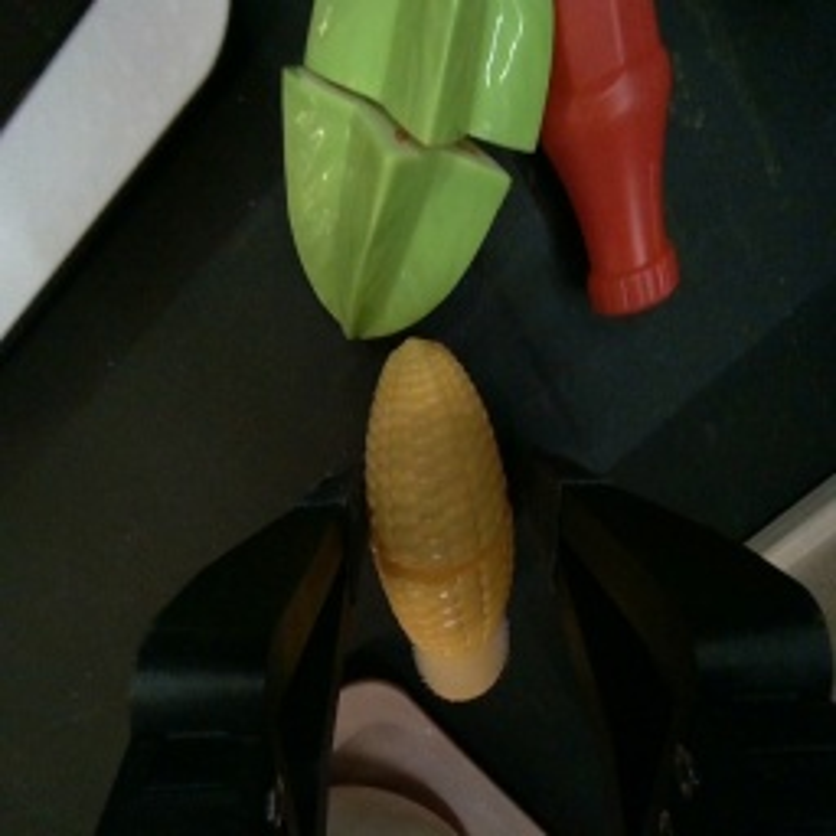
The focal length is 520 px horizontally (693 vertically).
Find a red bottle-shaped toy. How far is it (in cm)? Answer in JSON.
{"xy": [612, 164], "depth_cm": 11.7}
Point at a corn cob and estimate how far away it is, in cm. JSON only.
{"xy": [445, 524], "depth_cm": 12.7}
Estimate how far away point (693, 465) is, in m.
0.160
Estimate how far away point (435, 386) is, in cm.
13.0
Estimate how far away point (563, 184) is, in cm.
14.0
